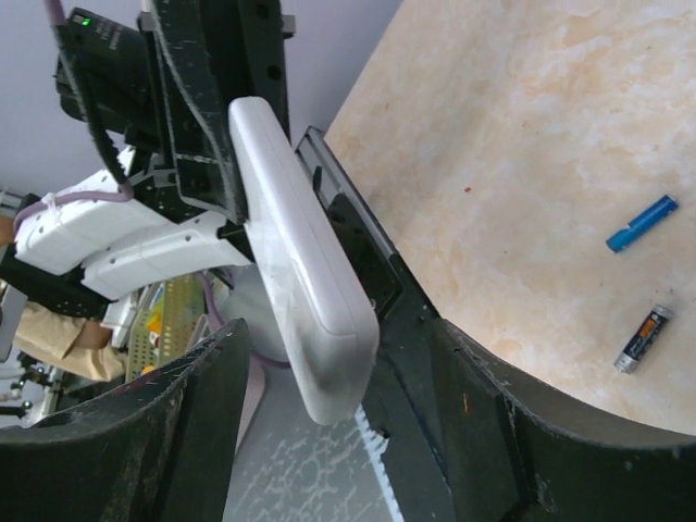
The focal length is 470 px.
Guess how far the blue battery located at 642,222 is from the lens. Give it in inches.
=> 10.8in.
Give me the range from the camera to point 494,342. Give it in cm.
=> 34.8cm.
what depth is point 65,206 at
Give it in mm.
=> 431mm.
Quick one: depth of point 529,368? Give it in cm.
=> 31.9cm.
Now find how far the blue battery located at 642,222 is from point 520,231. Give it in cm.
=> 9.4cm.
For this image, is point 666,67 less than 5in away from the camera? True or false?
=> False.
